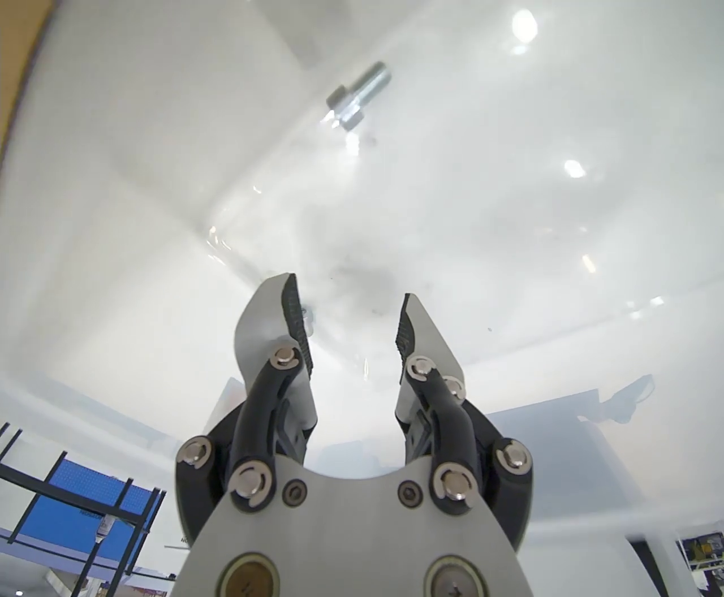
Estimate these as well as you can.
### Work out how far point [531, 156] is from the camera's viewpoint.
102 millimeters.

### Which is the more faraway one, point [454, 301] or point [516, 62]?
Point [454, 301].

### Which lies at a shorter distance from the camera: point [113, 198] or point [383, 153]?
Point [383, 153].

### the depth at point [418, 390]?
84 millimeters.

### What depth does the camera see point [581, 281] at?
136 millimeters.

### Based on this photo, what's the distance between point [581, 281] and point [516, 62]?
107 millimeters.

